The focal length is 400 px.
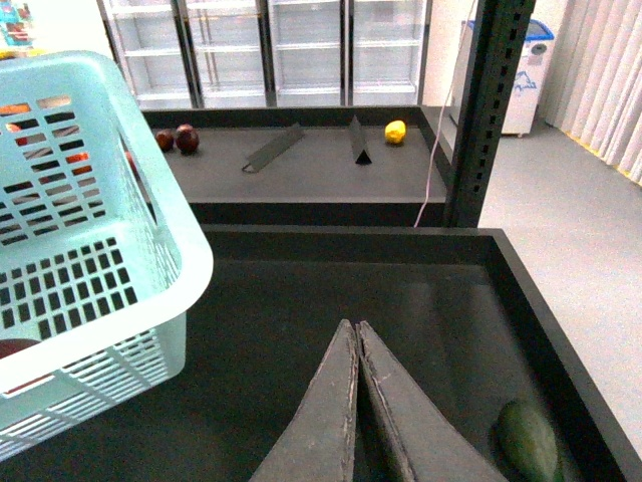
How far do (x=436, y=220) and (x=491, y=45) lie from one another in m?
0.35

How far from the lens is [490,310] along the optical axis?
674 mm

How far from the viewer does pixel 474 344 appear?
61.3 centimetres

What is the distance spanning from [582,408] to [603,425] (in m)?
0.03

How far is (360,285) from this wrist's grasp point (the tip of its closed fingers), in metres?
0.64

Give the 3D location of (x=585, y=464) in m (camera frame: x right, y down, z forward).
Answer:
(0.289, 0.239, 0.433)

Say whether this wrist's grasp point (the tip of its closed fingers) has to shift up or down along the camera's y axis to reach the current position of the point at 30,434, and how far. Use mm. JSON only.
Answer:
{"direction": "down", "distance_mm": 114}

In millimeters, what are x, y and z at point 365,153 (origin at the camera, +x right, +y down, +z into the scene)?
(131, -274, 1185)

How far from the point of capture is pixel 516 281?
0.64 meters

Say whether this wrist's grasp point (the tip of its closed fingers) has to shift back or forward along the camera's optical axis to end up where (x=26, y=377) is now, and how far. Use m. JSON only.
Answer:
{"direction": "forward", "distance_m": 0.083}

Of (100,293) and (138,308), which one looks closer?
(138,308)

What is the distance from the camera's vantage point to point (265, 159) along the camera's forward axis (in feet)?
3.93

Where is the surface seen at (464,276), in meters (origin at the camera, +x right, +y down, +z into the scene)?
(0.270, 0.058, 0.750)

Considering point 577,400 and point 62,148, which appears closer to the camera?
point 62,148

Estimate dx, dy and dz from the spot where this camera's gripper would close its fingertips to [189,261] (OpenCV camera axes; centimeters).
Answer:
(-8.4, -1.3, 13.0)

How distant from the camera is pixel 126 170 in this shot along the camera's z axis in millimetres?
355

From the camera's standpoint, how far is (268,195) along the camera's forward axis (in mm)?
1019

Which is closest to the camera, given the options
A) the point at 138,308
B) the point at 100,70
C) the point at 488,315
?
the point at 138,308

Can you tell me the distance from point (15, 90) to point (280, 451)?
0.42m

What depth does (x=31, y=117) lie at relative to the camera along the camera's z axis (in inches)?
14.20

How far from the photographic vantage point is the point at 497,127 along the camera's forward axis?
658 mm

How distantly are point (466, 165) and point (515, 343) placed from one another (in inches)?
12.35

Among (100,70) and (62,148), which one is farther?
(62,148)

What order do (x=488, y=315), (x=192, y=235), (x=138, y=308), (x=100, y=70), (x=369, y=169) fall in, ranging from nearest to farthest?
(x=138, y=308) → (x=192, y=235) → (x=100, y=70) → (x=488, y=315) → (x=369, y=169)

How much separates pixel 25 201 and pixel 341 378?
18.07 inches

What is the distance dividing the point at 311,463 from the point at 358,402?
0.111ft

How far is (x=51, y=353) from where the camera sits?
0.19m
